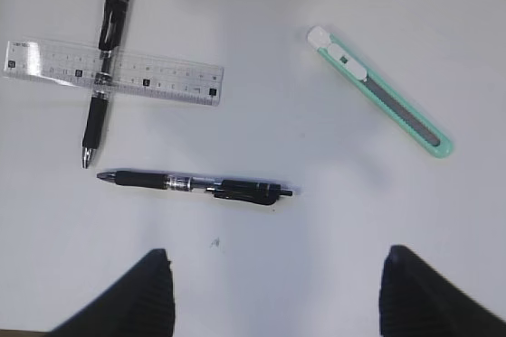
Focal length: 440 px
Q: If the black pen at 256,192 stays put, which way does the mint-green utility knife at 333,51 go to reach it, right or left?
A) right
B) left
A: B
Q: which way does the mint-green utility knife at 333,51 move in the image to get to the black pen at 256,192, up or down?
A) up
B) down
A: B
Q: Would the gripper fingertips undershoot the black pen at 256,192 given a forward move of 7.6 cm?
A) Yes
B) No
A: A
